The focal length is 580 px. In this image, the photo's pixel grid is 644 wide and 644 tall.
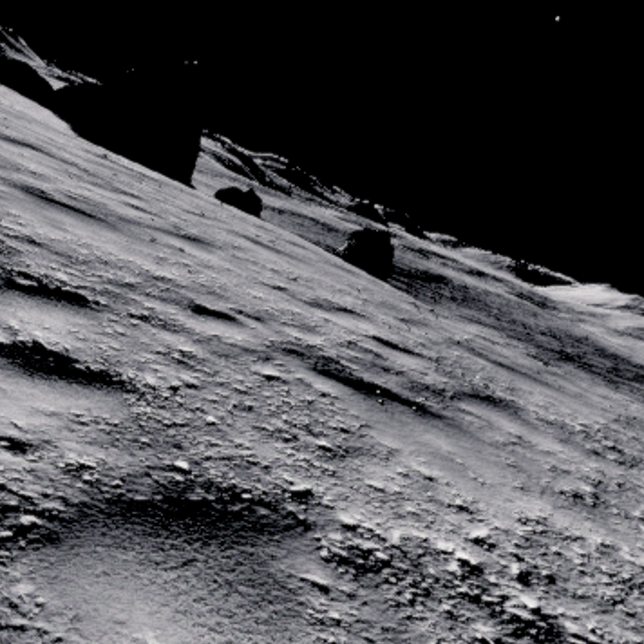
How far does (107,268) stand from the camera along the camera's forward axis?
4.53m

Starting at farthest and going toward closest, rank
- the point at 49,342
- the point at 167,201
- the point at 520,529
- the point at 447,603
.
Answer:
the point at 167,201, the point at 520,529, the point at 49,342, the point at 447,603

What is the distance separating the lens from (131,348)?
125 inches

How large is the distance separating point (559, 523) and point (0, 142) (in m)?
9.02

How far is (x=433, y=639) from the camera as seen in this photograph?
6.04 ft

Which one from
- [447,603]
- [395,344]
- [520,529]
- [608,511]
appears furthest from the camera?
[395,344]

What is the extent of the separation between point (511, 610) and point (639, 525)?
2.10 m

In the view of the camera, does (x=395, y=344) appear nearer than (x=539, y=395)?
Yes

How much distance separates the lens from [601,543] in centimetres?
327

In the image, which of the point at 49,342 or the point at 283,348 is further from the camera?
the point at 283,348

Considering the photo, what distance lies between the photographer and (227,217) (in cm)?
1125

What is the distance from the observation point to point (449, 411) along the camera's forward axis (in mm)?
4602

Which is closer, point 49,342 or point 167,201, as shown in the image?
point 49,342

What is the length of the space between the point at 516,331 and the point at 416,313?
55.4 meters

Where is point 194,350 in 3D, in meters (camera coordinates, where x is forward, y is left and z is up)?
(3.57, 0.80, -0.19)

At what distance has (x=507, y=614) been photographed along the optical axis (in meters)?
2.17

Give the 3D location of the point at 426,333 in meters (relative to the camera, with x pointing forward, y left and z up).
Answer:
(7.56, -1.29, -0.19)

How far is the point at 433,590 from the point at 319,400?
164cm

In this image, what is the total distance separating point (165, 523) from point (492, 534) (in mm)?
1707

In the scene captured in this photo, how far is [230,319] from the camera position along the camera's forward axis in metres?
4.58

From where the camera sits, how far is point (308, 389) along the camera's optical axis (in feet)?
12.2

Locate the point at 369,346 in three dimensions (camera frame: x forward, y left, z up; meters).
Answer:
(5.70, -0.45, -0.27)

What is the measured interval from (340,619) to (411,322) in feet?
21.8
